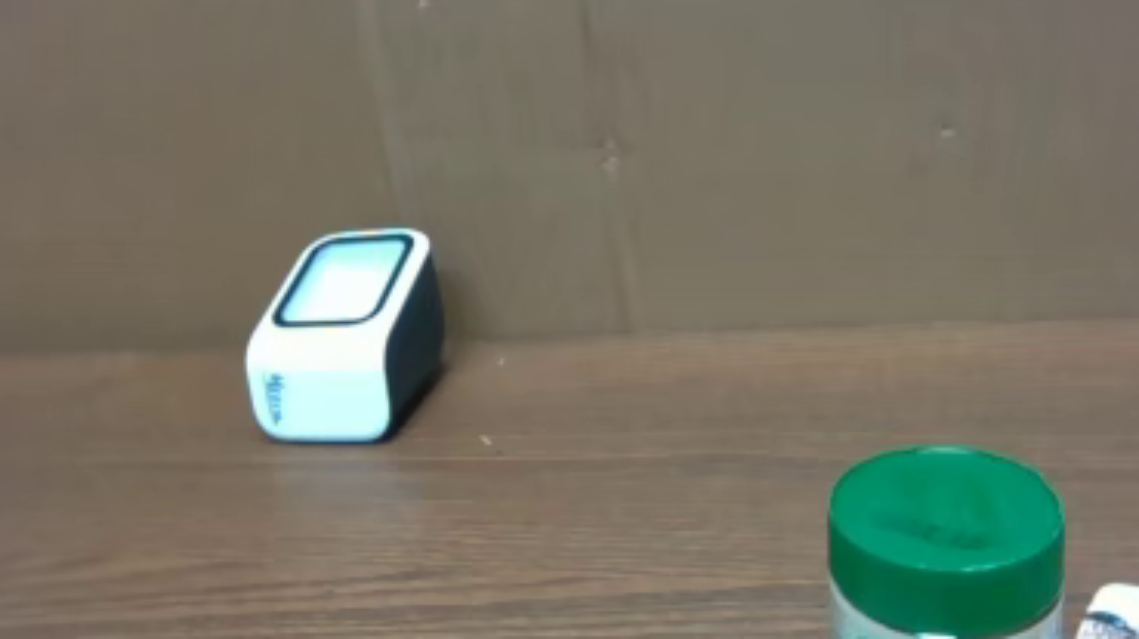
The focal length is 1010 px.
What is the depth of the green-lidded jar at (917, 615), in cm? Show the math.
Physical span ≈ 6.1 cm
Edge pixels: (834, 615), (1057, 615)
Apparent span = 1057 - 834 = 223 px
Depth = focal length · physical span / apparent span = 1010 · 6.1 / 223 = 27.6 cm
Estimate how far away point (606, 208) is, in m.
0.63
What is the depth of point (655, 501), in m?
0.47
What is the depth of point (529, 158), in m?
0.63
